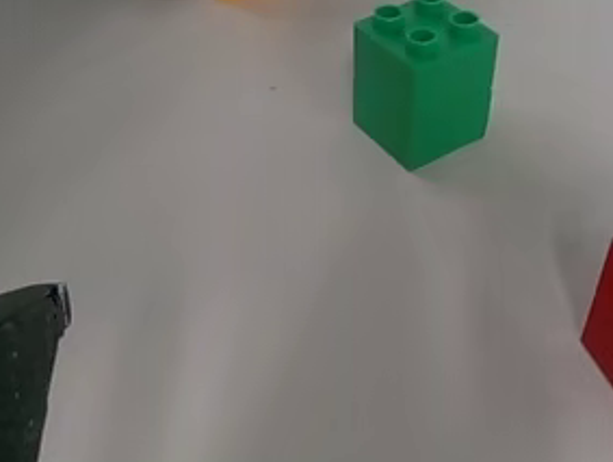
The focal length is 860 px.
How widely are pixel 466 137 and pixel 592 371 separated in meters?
0.089

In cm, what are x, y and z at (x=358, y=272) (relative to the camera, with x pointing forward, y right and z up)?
(24.1, 1.5, -1.2)

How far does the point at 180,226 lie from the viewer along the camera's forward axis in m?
0.252

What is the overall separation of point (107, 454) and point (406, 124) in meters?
0.126

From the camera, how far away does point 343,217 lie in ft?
0.838

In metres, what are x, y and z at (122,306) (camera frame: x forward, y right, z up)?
(0.230, -0.049, -0.020)

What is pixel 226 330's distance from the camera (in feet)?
0.738

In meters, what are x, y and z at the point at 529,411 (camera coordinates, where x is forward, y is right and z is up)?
(0.207, 0.055, -0.044)

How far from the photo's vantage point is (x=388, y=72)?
25.2 centimetres

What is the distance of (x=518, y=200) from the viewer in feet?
0.858

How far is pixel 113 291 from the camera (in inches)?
9.18

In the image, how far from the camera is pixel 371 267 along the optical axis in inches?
9.53

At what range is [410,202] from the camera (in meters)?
0.261

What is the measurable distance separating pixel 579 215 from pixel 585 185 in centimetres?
1.4

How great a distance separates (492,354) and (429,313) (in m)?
0.020

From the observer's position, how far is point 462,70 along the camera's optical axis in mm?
248

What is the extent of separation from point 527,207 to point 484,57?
4.7 centimetres
